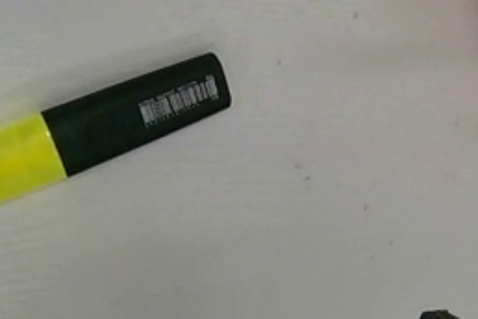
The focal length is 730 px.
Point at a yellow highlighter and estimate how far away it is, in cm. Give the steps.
Pixel: (26, 156)
Opposite edges: (87, 95), (112, 157)
Size in the image = √((112 − 87)² + (157 − 95)²) = 67 px
Real size ≈ 2.5 cm
Depth = focal length × real size ÷ size in the image = 730 × 2.5 ÷ 67 = 27.2 cm
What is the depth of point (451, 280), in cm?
37.5
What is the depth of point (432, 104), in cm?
33.5
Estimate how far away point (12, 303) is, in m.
0.30
